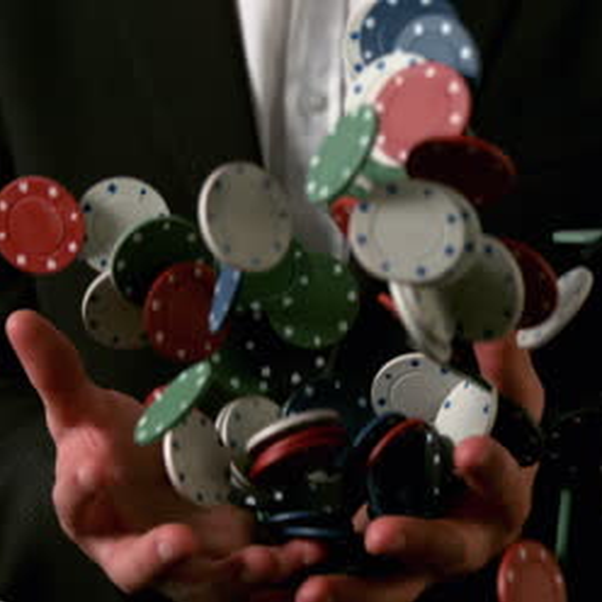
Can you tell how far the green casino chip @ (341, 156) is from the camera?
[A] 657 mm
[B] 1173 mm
A

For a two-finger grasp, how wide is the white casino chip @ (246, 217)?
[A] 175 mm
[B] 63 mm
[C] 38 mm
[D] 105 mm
C

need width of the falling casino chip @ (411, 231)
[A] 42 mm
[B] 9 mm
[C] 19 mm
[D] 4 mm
A

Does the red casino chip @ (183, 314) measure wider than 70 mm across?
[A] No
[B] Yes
A

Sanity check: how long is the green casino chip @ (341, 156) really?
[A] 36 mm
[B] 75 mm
A

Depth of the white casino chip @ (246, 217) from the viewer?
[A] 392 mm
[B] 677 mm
B

